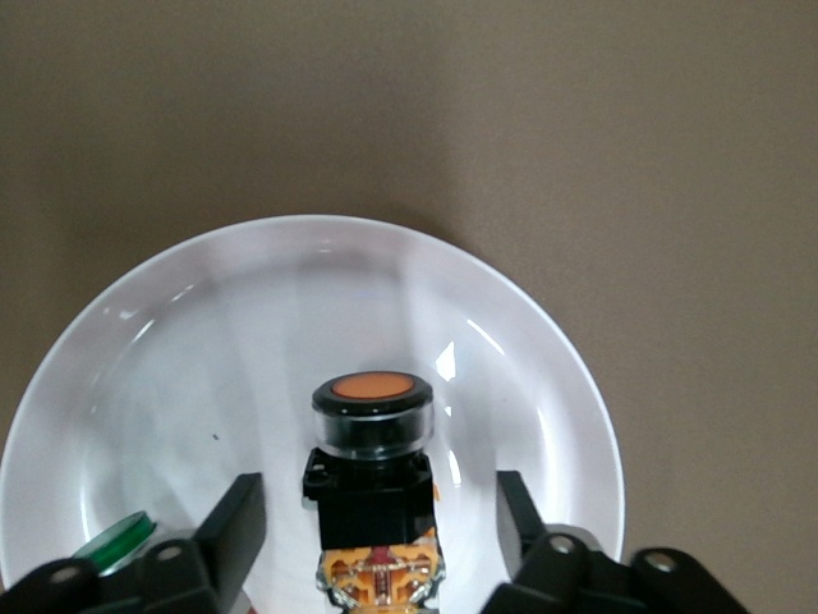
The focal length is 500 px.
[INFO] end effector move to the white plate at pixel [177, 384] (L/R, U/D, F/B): 6 centimeters left, then 4 centimeters up, then 0 centimeters back
